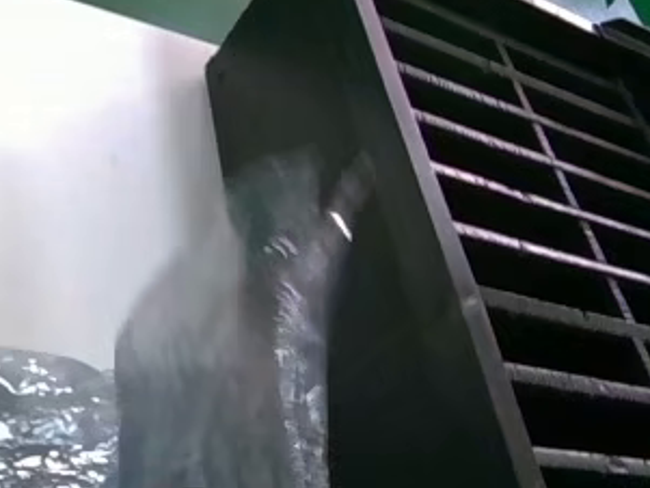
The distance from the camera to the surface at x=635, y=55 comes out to 64 centimeters.
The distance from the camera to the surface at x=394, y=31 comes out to 50 centimeters.
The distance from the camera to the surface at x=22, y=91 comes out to 47 centimeters.
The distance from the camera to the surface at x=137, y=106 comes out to 53 centimeters.
